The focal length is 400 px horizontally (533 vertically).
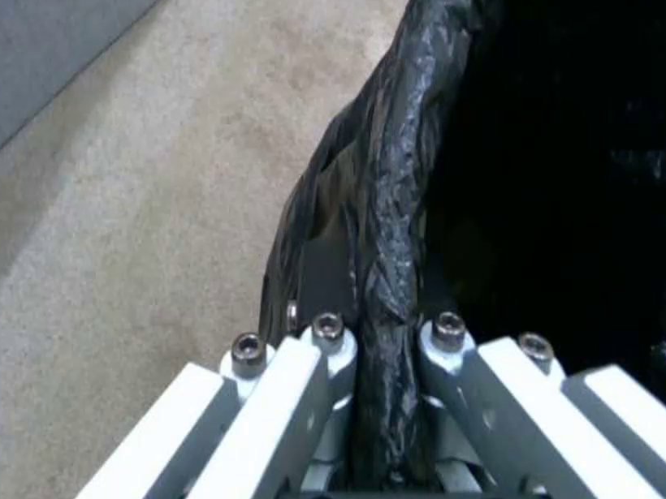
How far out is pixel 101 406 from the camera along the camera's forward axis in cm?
37.0

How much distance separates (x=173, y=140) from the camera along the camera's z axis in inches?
19.50

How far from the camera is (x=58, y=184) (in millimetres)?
455

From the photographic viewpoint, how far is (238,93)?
1.759 ft

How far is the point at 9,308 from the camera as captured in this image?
395 millimetres

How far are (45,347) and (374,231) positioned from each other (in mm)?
415

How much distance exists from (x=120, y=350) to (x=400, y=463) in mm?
379

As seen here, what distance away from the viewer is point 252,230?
0.458m

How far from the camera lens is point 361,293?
101 millimetres

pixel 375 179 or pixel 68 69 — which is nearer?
pixel 375 179

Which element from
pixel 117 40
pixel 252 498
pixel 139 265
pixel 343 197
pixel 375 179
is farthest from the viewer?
pixel 117 40

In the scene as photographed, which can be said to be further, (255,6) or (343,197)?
(255,6)

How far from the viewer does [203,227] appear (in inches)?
17.81

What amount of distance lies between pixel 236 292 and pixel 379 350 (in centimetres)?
35.3

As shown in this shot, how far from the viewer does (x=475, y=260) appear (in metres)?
0.282

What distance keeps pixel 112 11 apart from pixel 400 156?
22.52 inches

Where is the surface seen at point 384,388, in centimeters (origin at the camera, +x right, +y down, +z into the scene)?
(1.2, 2.4, 9.2)

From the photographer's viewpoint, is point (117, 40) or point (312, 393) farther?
point (117, 40)

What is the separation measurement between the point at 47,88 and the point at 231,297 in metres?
0.321

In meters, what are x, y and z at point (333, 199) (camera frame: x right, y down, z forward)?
(0.000, -0.013, 0.137)

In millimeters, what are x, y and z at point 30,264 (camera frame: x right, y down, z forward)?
(-324, 12, 415)

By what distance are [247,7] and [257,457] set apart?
63.3 cm

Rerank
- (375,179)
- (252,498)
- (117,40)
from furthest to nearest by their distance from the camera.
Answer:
1. (117,40)
2. (375,179)
3. (252,498)
